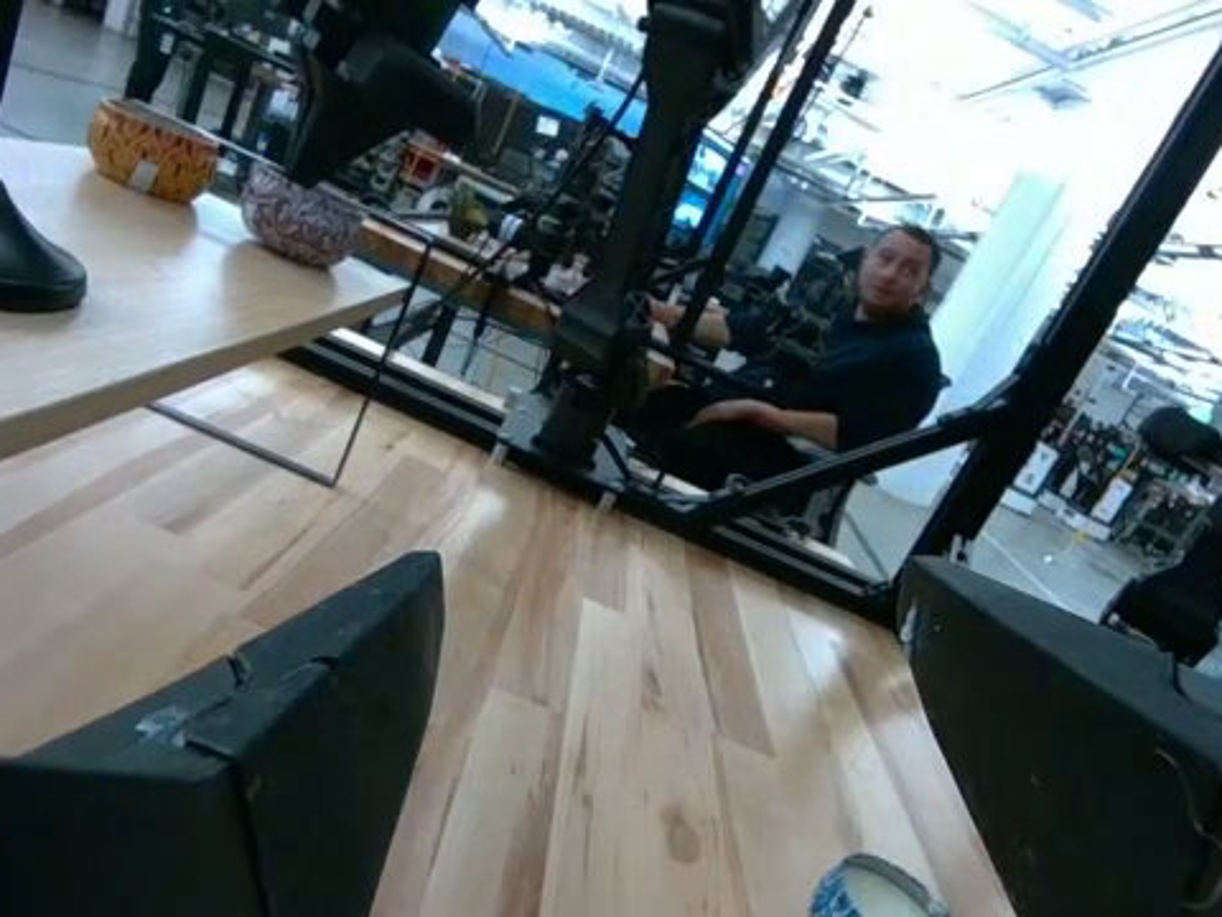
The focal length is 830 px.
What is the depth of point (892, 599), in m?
0.813
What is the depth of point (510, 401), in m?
0.870
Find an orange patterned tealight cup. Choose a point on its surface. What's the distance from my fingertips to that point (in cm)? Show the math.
Where the fingertips would meet: at (685, 610), depth ≈ 11.0 cm
Orange patterned tealight cup: at (154, 151), depth ≈ 42.8 cm
Ahead = object depth - fingertip depth = 42.8 - 11.0 = 31.8 cm
Right of the fingertips ≈ -24.8 cm
Down from the fingertips ≈ -18.4 cm
Total distance = √(ahead² + right² + down²) = √(31.8² + (-24.8)² + (-18.4)²) = 44.3 cm
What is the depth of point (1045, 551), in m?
3.943
